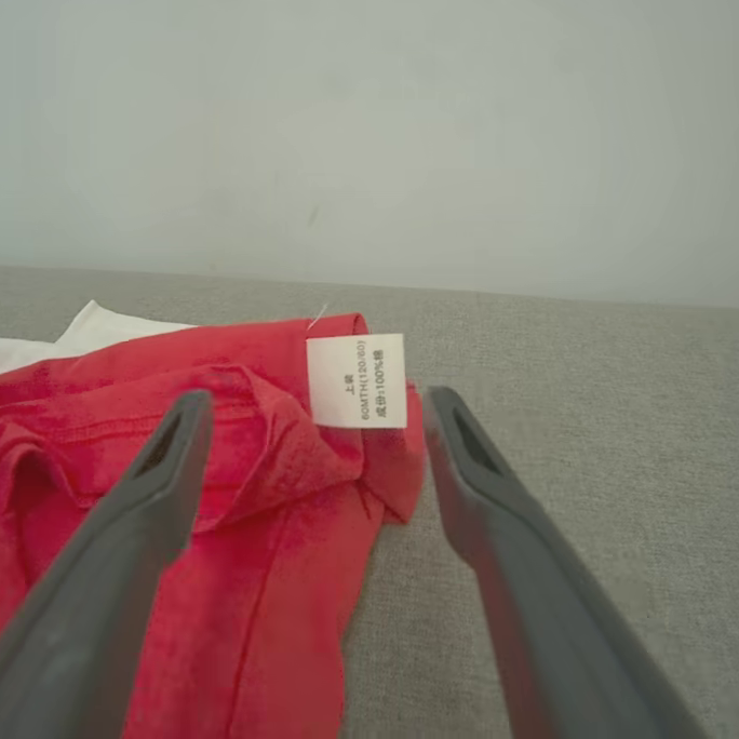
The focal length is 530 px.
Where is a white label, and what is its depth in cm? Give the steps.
Pixel: (357, 380)
Opposite edges: (309, 385), (406, 381)
Span in the image = √((406 - 309)² + (385 - 381)²) = 97 px
Real span ≈ 3.1 cm
Depth = focal length · real span / span in the image = 530 · 3.1 / 97 = 16.9 cm
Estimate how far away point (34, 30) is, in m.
0.46
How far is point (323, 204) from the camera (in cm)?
50.4
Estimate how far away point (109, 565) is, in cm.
7.0
